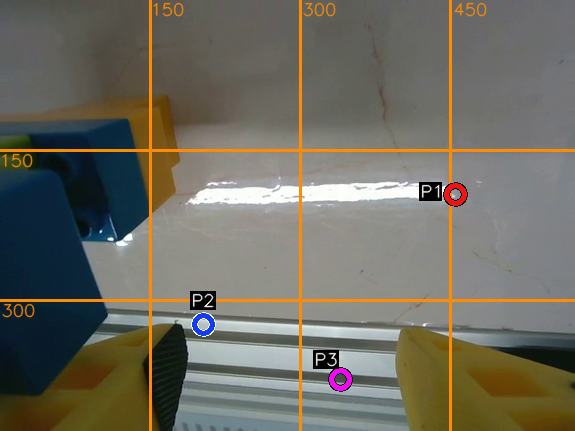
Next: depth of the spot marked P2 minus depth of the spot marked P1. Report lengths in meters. 0.059 m
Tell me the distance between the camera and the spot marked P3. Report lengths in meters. 0.218 m
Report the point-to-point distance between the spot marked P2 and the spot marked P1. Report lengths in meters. 0.158 m
